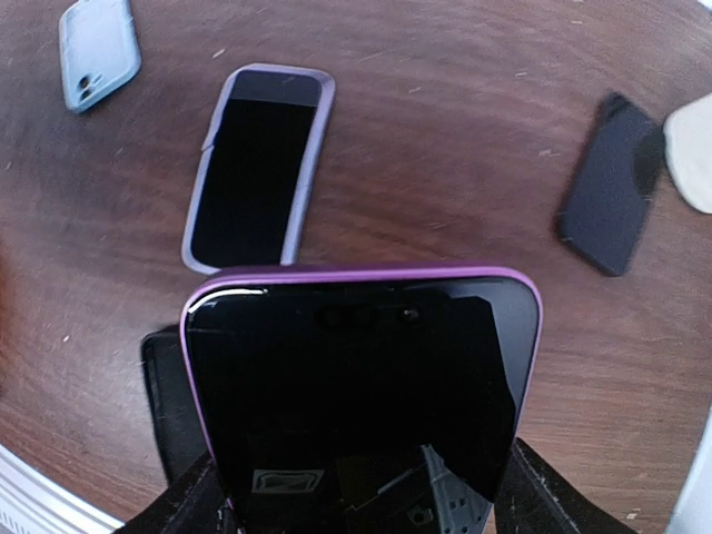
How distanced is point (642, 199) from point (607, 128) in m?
0.063

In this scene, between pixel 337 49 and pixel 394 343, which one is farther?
pixel 337 49

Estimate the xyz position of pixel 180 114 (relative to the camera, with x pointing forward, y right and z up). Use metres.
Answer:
(0.254, -0.140, 0.117)

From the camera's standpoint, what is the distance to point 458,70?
0.833 feet

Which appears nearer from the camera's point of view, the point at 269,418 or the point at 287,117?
the point at 269,418

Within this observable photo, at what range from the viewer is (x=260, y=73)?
0.242 meters

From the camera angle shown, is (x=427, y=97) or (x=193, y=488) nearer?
(x=193, y=488)

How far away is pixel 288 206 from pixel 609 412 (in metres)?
0.285

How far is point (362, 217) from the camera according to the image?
247mm

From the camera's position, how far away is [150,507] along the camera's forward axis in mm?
56

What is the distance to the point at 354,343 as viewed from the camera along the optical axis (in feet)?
0.228

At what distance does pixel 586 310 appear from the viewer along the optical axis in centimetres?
24.2

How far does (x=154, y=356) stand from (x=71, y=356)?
90mm

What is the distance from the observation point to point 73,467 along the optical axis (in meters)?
0.236

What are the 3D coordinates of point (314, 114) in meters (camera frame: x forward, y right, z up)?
(0.239, -0.032, 0.101)

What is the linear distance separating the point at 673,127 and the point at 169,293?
0.432m

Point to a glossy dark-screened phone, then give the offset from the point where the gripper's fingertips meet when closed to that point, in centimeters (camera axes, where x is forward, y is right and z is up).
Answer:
(356, 367), offset (-2.1, -0.3, 3.5)

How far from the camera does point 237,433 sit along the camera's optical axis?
72 millimetres
